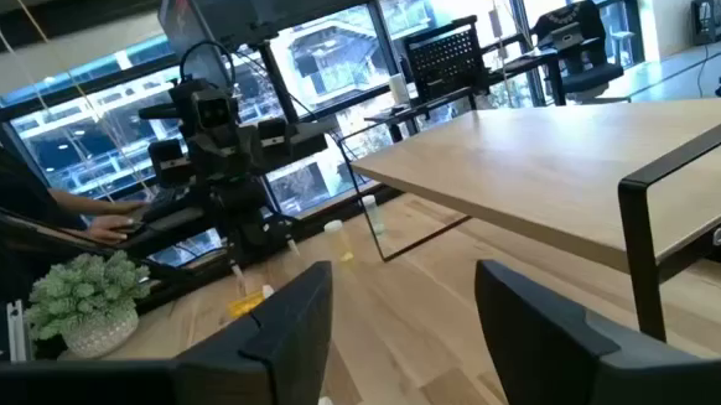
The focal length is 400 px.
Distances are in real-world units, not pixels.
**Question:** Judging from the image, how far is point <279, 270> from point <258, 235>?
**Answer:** 3.9 inches

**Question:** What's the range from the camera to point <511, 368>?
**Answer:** 3.3 inches

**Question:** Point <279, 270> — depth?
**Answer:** 26.2 inches

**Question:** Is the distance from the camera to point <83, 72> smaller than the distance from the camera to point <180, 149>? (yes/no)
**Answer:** no

